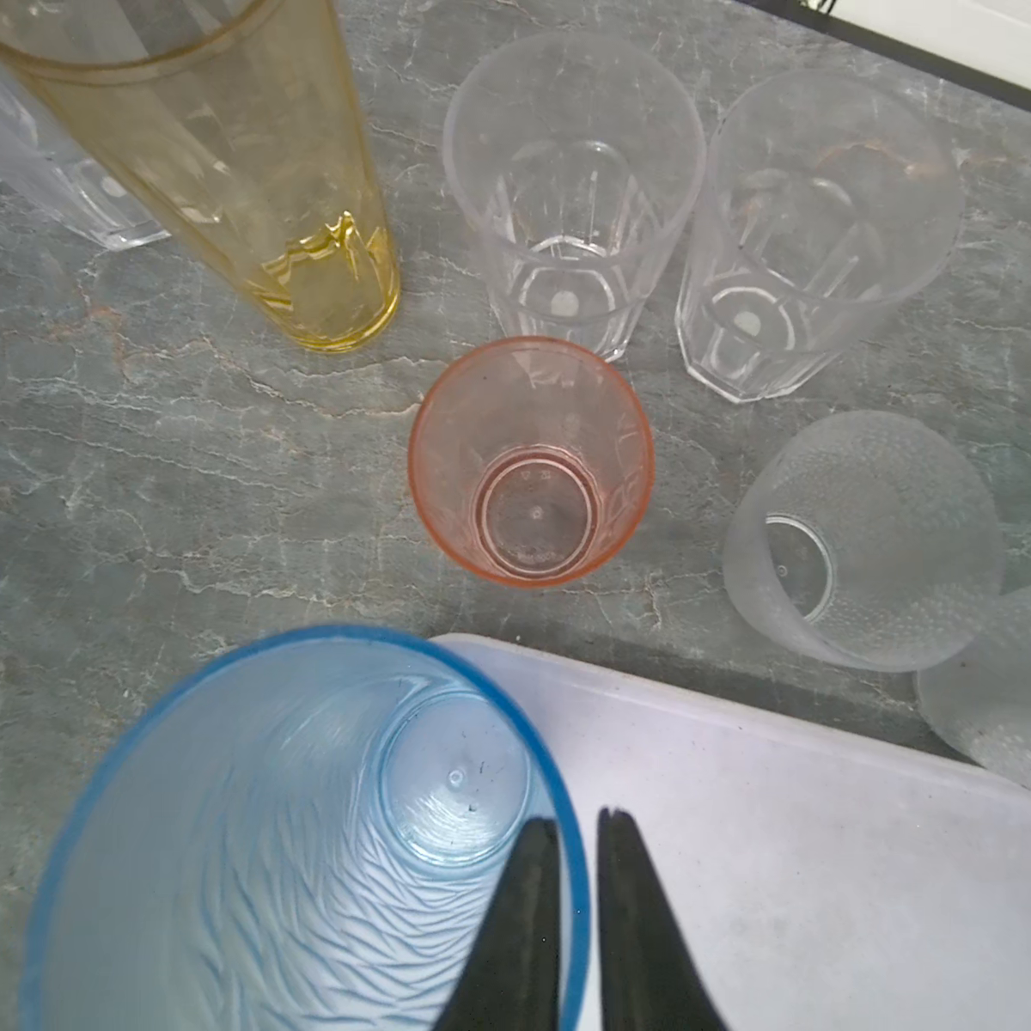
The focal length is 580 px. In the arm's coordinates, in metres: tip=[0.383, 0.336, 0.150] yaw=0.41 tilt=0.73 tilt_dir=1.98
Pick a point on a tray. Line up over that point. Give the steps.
Tray: pixel (888, 893)
Where the gripper would land: (568, 745)
Error right in the picture: about 0.122 m
Error up in the picture: about -0.051 m
Picture right, in the arm's axes = (cos(yaw), sin(yaw)) = (cos(0.41), sin(0.41)) = (0.917, 0.399)
Picture up, in the arm's axes = (-sin(yaw), cos(yaw)) = (-0.399, 0.917)
Move = error right * picture right + error up * picture up = 0.122 * (0.917, 0.399) + (-0.051) * (-0.399, 0.917) = (0.132, 0.002) m
New position = tip + move = (0.383, 0.336) + (0.132, 0.002) = (0.515, 0.338) m
Length of the move = sqrt(0.132^2 + 0.002^2) = 0.132 m
Lined up before the move (within 0.02 m)? 0.132 >= 0.02, so no
